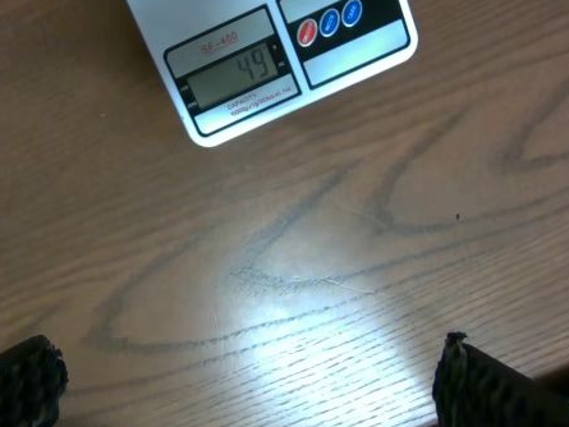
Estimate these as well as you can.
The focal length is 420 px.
Query: I'd like the distance from the camera to point 403,150. No need to be exact.
Result: 281 millimetres
Query: Okay, point 326,62 versus point 546,362: which one's closer to the camera?
Result: point 326,62
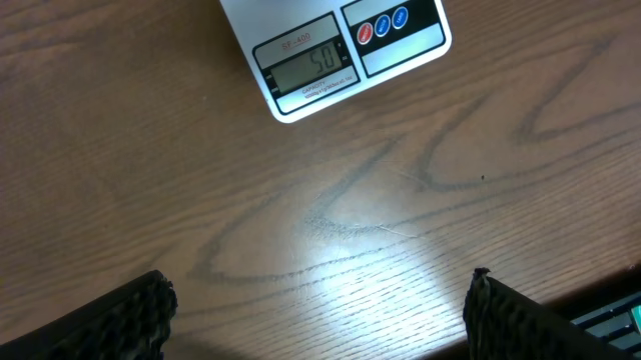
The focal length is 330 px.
Query: I'd like the distance from the camera to point 200,315. No need to be exact.
Result: 295 millimetres
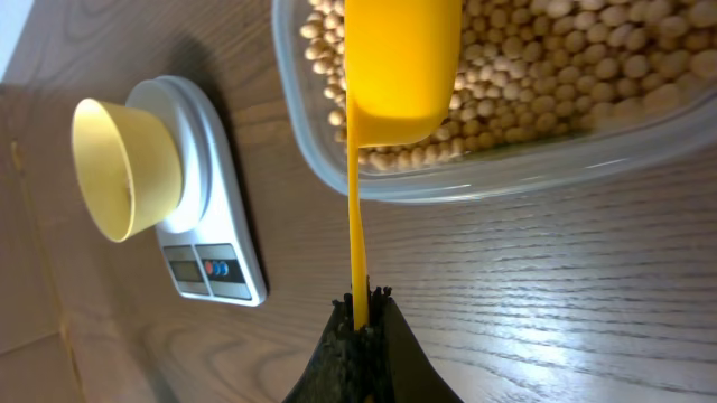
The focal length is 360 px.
Query: I'd like the distance from the camera to point 369,169. No need to be exact.
Result: 159 millimetres
